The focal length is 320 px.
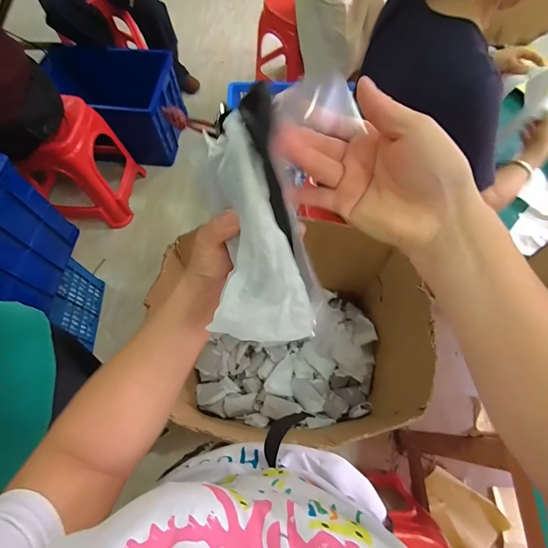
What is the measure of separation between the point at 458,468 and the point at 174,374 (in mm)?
1271

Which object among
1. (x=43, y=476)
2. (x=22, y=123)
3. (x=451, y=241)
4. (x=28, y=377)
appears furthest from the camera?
(x=22, y=123)

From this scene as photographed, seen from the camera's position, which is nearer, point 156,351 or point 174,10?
point 156,351

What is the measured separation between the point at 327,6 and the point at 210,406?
1.592m

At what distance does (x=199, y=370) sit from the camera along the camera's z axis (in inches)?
47.82

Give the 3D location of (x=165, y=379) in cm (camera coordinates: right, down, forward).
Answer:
(-10.5, 10.2, 31.2)

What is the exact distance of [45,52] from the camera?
1.552 meters

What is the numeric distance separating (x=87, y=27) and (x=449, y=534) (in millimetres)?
2612

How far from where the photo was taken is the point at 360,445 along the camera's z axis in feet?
3.970

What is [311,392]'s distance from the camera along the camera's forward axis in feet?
3.705

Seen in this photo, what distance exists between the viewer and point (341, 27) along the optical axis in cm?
134.7

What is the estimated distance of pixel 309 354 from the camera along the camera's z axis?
116.1 centimetres

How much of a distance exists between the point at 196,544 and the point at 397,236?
0.749 ft

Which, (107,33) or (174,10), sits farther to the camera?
(174,10)

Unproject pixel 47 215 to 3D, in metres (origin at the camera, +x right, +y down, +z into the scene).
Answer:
(-0.675, -0.174, 0.961)

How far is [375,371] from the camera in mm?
1130

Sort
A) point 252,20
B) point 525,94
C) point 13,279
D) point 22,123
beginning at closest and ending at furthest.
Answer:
point 525,94 < point 13,279 < point 22,123 < point 252,20

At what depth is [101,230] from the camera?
1.570 m

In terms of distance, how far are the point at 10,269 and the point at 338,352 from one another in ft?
3.343

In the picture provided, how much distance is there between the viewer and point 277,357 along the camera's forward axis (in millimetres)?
1166

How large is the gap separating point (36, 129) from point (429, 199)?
1426mm

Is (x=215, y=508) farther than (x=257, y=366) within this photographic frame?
No

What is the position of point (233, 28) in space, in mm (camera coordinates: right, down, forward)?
(-262, -1604, 2105)
